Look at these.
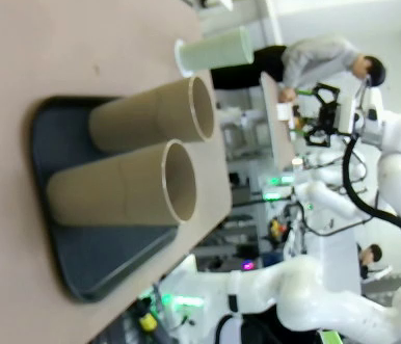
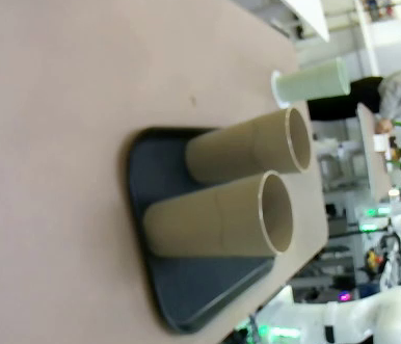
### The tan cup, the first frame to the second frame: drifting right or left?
right

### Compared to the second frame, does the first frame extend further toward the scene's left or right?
right

